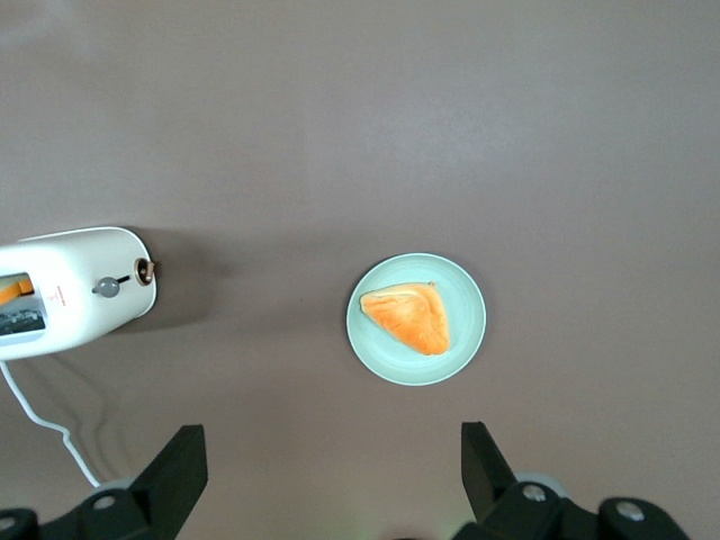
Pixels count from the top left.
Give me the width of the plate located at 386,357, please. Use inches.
8

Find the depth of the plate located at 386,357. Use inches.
25

